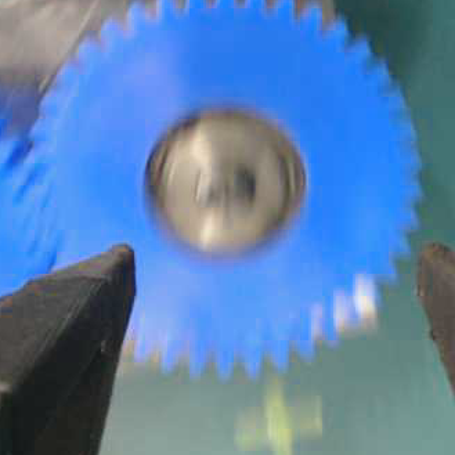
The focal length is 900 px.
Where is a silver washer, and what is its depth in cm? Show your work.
Location: (226, 174)
Edge pixels: (170, 226), (281, 133)
Apparent size = √((281 - 170)² + (226 - 133)²) = 145 px
Real size ≈ 3.0 cm
Depth = focal length × real size / apparent size = 900 × 3.0 / 145 = 18.6 cm
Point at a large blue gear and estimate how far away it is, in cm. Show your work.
Location: (168, 64)
Edge pixels: (107, 22), (344, 316)
Apparent size = √((344 - 107)² + (316 - 22)²) = 378 px
Real size ≈ 7.9 cm
Depth = focal length × real size / apparent size = 900 × 7.9 / 378 = 18.8 cm
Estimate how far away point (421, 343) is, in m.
0.265
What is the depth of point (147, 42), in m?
0.180
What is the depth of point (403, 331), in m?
0.264
